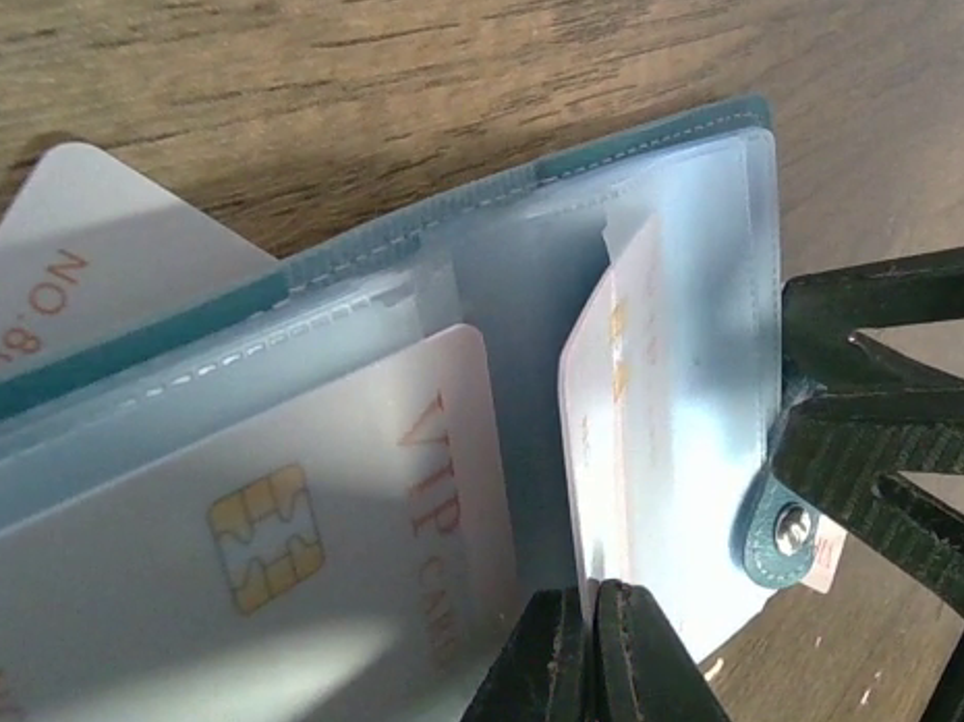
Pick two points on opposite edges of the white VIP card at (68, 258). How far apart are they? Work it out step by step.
Real span ≈ 1.5 cm
Endpoints: (34, 171), (101, 339)
Span in pixels = sqrt((101 - 34)^2 + (339 - 171)^2) = 181 px
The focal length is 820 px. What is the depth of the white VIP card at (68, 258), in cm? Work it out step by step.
Distance from the camera = focal length * real span / span in pixels = 820 * 1.5 / 181 = 6.8 cm
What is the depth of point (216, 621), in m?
0.072
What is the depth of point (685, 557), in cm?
13.8
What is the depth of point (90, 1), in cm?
6.6
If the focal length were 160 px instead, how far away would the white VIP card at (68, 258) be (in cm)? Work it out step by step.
Distance from the camera = focal length * real span / span in pixels = 160 * 1.5 / 181 = 1.3 cm
